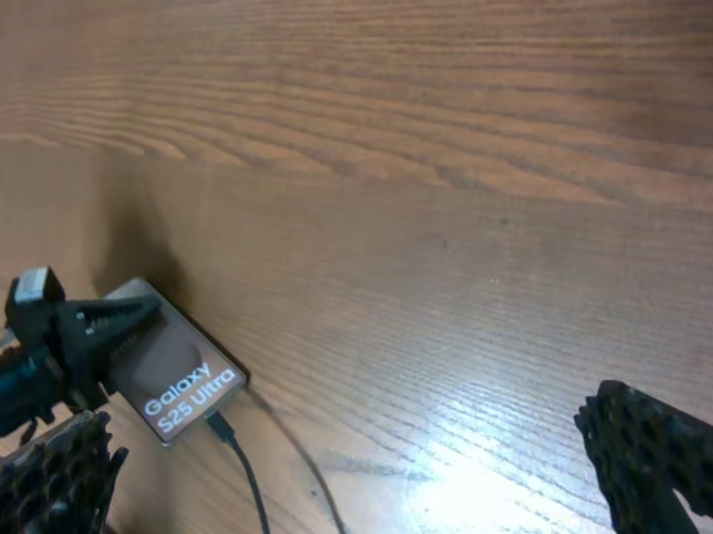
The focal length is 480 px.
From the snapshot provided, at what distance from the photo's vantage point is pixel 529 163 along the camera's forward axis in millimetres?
284

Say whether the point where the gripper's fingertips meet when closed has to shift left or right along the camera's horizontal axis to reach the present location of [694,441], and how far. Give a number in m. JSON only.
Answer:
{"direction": "right", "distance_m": 0.055}

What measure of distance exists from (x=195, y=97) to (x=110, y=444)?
35.0 cm

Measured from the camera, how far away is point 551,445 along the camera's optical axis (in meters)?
0.273

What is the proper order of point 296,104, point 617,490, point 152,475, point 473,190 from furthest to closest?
point 152,475 > point 296,104 > point 473,190 > point 617,490

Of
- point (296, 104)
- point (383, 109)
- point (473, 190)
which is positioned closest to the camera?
point (473, 190)

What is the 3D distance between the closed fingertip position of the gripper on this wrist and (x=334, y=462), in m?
0.267

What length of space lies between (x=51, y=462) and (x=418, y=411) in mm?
260

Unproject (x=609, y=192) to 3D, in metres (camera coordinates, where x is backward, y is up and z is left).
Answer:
(-0.263, 0.040, -0.135)

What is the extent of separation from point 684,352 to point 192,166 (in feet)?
1.246

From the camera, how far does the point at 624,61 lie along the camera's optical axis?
26.2 centimetres

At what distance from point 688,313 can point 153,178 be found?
1.396 ft

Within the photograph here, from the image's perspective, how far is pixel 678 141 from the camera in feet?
0.819

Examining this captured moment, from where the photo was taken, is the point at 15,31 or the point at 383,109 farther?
the point at 15,31

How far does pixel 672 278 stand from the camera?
24.9 centimetres

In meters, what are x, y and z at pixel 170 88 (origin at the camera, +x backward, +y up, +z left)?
(-0.442, 0.169, 0.176)

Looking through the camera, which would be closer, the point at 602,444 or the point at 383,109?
the point at 602,444

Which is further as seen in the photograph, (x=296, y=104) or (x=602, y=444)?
(x=296, y=104)

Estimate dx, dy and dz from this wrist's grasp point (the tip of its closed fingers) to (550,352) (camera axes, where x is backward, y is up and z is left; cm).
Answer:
(-18.0, -1.3, -11.3)

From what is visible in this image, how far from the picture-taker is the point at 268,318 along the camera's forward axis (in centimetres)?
37.5

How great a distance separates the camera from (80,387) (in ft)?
1.152

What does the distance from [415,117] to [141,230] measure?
0.289 m

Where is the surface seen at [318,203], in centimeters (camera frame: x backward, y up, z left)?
(-35.5, 4.7, 2.8)

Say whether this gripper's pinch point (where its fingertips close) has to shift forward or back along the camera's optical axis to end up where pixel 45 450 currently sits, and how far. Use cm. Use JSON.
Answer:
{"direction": "back", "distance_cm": 2.0}

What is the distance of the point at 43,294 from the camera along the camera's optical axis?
0.358 metres

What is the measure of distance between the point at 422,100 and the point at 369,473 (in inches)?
9.95

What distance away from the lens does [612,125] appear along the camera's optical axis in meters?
0.264
